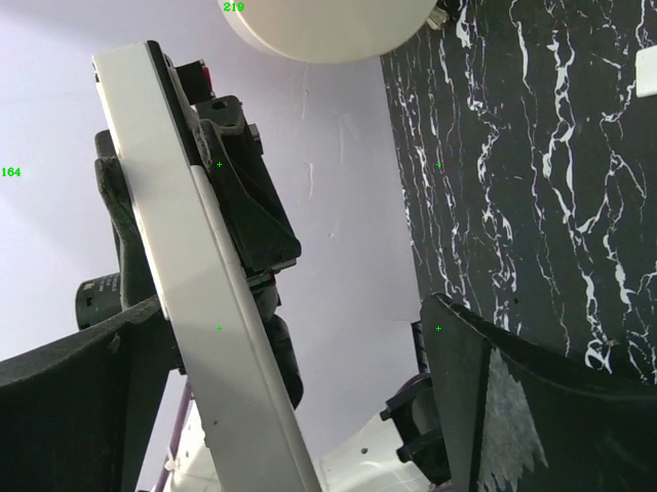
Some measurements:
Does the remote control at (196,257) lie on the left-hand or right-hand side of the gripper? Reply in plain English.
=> Left, I think.
